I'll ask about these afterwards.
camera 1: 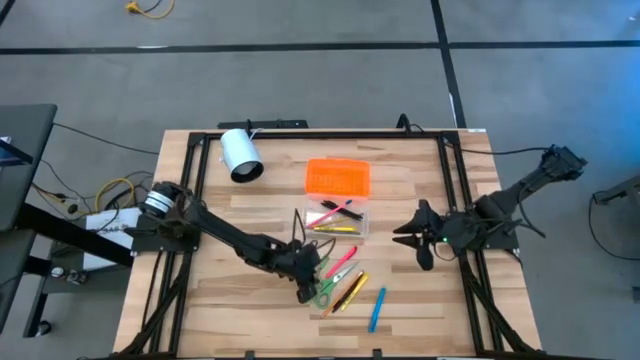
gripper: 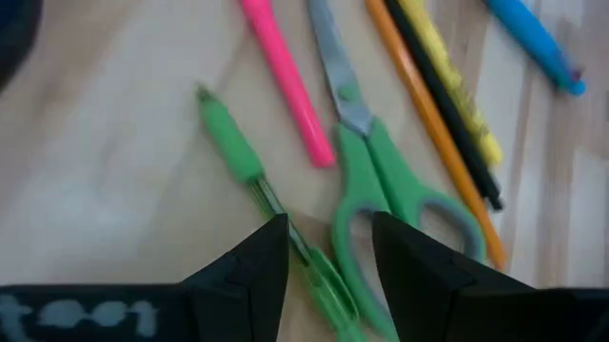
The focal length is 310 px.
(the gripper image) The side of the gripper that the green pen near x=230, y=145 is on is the left.
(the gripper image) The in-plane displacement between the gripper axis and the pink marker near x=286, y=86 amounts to 0.019m to the left and 0.045m up.
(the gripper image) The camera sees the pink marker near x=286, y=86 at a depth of 0.137m.
